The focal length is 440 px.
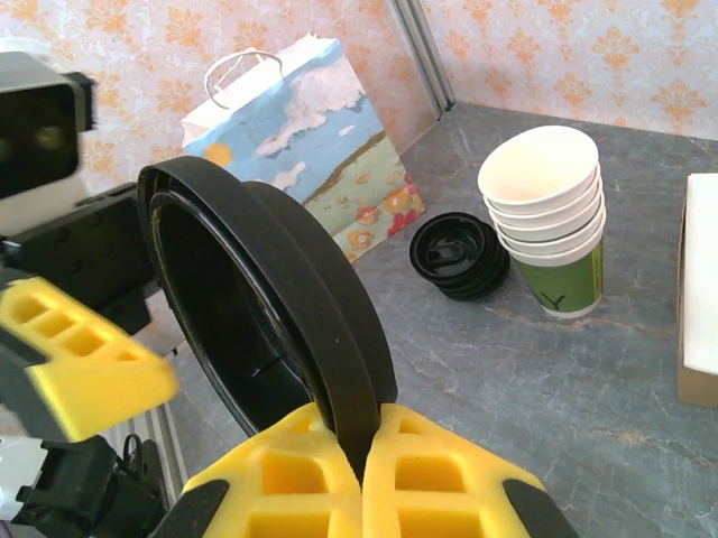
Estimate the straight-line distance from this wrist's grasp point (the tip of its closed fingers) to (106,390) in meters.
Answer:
0.093

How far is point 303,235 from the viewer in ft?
0.306

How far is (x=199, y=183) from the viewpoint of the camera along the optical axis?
0.265ft

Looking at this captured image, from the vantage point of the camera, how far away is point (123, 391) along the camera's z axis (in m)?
0.140

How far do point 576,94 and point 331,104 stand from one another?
1.166ft

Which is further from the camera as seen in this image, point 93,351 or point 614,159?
point 614,159

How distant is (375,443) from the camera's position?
7.4 centimetres

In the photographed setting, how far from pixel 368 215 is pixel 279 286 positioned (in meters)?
0.549

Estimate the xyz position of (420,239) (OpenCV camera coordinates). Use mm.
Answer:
(65, -30, 507)

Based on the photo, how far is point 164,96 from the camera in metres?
0.629

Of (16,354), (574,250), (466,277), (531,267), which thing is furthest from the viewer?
(466,277)

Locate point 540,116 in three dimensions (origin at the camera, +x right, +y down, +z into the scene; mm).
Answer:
(271, -230, 670)

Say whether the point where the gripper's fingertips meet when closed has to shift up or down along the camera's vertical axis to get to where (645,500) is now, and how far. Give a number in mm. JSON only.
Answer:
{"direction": "down", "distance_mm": 135}

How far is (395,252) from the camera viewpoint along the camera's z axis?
61.8cm

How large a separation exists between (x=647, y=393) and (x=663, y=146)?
32.0cm

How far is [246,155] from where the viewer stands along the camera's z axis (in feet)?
1.658

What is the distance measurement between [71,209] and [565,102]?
25.58 inches

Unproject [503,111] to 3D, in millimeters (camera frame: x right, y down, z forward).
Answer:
(231, -255, 723)

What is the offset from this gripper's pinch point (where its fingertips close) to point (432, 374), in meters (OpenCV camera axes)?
(0.073, 0.081, 0.370)

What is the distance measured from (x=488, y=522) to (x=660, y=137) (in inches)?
24.20

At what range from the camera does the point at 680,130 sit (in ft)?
1.718

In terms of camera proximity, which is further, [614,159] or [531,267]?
[614,159]

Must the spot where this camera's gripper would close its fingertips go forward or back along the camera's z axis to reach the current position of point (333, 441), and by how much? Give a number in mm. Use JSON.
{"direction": "back", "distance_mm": 17}

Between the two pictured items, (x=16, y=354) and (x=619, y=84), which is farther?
(x=619, y=84)

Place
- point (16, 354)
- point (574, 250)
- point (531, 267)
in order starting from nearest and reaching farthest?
point (16, 354) < point (574, 250) < point (531, 267)

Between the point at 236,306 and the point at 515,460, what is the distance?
324 mm

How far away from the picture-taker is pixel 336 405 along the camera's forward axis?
72 mm
